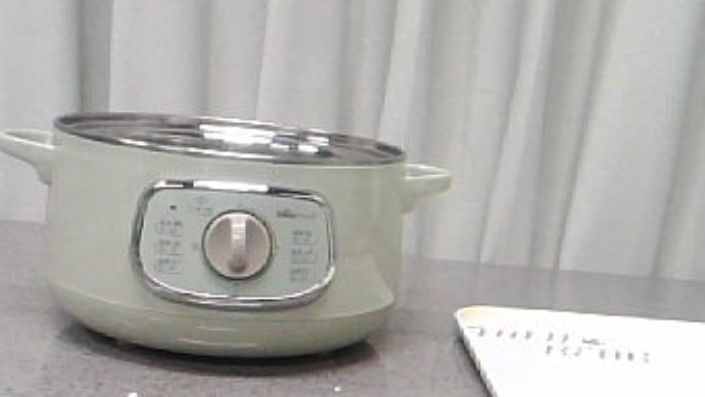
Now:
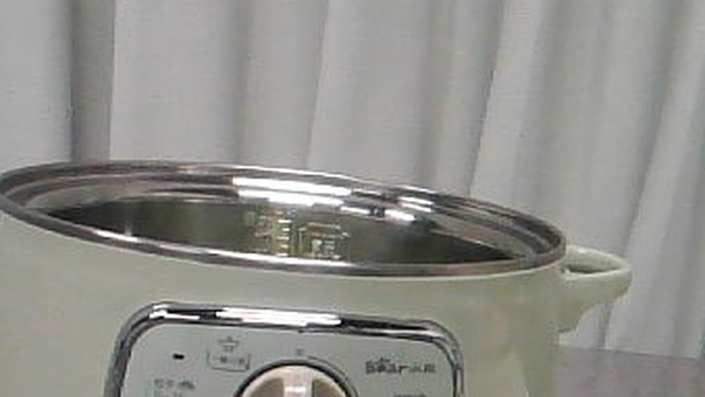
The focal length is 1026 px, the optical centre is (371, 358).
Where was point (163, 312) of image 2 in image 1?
[163, 184]
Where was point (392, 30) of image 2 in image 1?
[315, 26]
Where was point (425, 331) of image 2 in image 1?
[310, 196]
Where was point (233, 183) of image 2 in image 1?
[200, 129]
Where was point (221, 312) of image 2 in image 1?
[196, 183]
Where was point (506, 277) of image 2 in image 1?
[361, 169]
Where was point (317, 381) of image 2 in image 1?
[249, 220]
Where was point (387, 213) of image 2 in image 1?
[300, 147]
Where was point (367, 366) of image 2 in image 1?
[277, 214]
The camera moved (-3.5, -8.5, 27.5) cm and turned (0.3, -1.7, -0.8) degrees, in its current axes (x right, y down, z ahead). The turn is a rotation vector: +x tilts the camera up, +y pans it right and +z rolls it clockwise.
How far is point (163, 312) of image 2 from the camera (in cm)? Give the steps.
Match in image 1: (163, 184)
Lens distortion: small
Without the rotation = (163, 184) rotated by (-0.3, 1.7, 0.8) degrees = (197, 188)
Shift in y = 188 - 312 = -124 px
Pixels from centre = 188 - 358 = -170 px
Depth = (focal length * move down - pixels from centre * move ahead) / shift = (1026 * (-8.5) - (-170) * 27.5) / (-124) = (-8721 - (-4675)) / (-124) = -4046 / (-124) = 32.6 cm
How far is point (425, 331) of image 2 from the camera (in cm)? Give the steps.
Match in image 1: (310, 196)
Lens distortion: small
Without the rotation = (310, 196) rotated by (-0.3, 1.7, 0.8) degrees = (343, 201)
Shift in y = 201 - 331 = -130 px
Pixels from centre = 201 - 358 = -157 px
Depth = (focal length * move down - pixels from centre * move ahead) / shift = (1026 * (-8.5) - (-157) * 27.5) / (-130) = (-8721 - (-4317.5)) / (-130) = -4403.5 / (-130) = 33.9 cm
